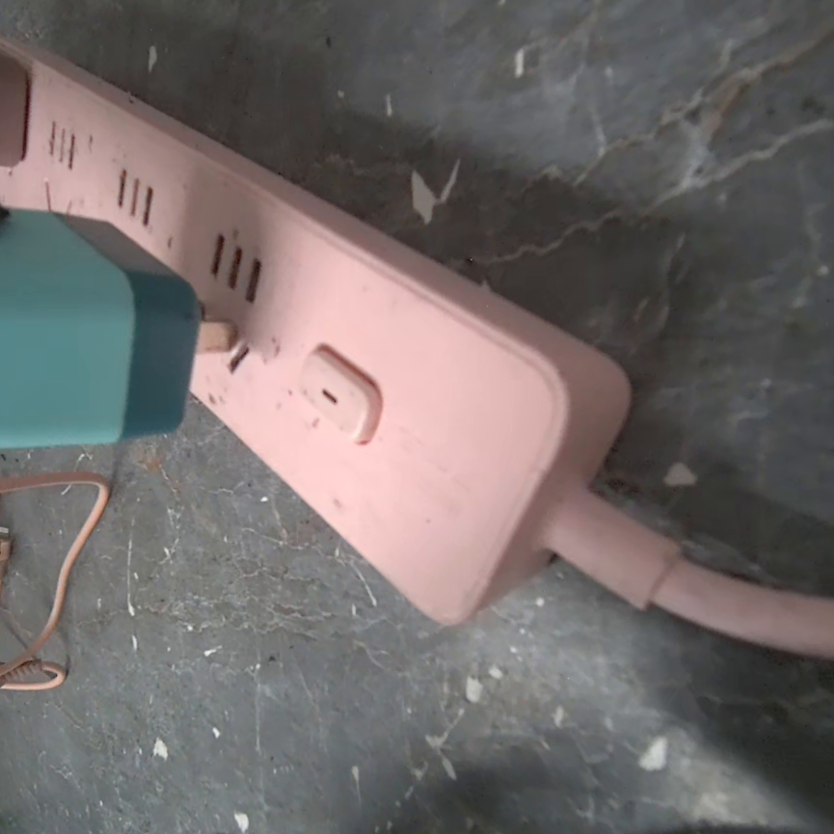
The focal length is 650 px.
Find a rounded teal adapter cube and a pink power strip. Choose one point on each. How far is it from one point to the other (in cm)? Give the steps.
Rounded teal adapter cube: at (23, 336), depth ≈ 8.9 cm
Pink power strip: at (428, 409), depth ≈ 10.1 cm
Offset across the image ≈ 5.7 cm
Depth offset = 10.1 − 8.9 = 1.2 cm
Distance = √(offset across the image² + depth offset²) = √(5.7² + 1.2²) = 5.8 cm
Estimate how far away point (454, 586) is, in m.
0.10
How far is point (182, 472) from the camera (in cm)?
20.9
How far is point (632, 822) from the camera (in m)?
0.12
